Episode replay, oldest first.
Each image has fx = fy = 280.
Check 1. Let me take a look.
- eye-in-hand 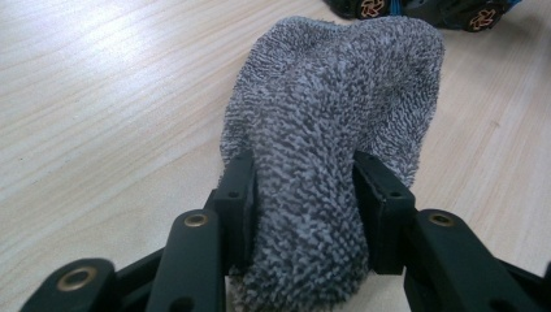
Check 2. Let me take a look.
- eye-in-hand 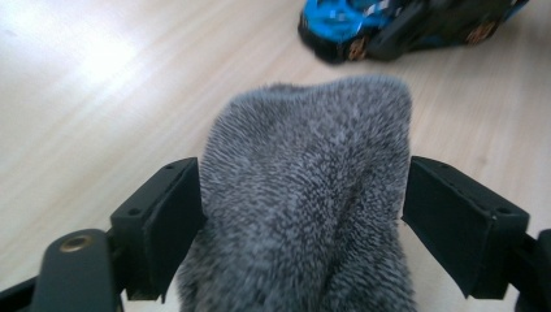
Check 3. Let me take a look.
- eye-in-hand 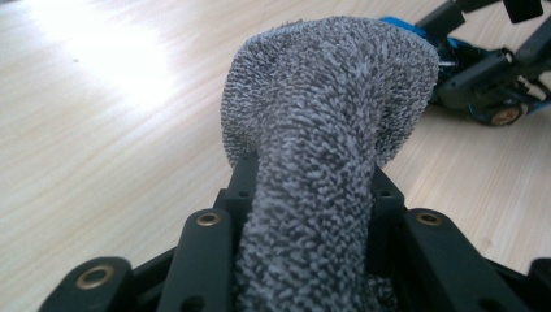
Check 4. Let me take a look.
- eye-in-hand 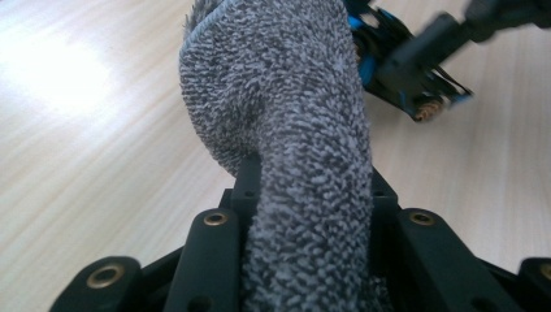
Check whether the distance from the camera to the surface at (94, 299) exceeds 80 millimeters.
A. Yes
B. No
B.
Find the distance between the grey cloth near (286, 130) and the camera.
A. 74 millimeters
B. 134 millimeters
A.
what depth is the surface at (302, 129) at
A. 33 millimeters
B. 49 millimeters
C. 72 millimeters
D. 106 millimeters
C.
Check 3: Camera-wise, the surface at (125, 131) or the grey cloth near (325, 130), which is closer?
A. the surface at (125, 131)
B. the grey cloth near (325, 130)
B.
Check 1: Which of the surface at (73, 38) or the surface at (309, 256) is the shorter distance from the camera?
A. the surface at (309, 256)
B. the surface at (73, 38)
A.
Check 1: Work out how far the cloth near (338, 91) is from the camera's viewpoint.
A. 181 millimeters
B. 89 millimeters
B.
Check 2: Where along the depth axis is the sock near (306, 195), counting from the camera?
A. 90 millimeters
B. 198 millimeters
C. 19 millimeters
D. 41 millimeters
A.
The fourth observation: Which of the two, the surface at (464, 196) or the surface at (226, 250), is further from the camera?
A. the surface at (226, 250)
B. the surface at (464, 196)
B.
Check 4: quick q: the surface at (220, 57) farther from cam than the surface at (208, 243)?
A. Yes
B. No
A.
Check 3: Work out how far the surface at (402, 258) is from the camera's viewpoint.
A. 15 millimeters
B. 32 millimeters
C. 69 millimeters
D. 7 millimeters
C.
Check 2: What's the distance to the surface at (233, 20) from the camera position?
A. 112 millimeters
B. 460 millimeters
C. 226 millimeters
C.
